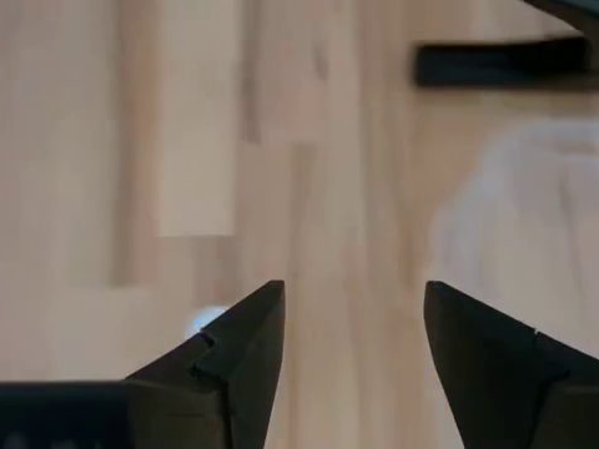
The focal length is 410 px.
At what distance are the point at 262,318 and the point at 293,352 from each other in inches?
5.37

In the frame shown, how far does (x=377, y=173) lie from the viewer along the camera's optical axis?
0.730 feet

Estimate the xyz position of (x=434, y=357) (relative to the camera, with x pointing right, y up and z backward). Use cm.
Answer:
(3.3, -3.2, -9.6)

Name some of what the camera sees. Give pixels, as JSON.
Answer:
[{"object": "white cap", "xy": [202, 322]}]

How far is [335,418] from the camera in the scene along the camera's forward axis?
20.3 cm

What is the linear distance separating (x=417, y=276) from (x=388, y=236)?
0.086 feet

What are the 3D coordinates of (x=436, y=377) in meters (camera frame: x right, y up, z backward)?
(0.071, -0.079, -0.205)

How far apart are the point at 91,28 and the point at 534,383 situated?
0.272 meters

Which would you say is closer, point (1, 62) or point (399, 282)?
point (399, 282)

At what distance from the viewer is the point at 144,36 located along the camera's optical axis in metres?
0.237

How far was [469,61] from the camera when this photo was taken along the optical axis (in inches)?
8.71

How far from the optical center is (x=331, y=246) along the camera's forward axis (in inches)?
8.52

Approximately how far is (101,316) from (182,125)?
0.359 ft

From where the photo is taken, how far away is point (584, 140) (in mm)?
222

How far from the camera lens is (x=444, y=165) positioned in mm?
223

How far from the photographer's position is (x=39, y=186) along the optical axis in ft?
0.733

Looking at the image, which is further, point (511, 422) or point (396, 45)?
point (396, 45)
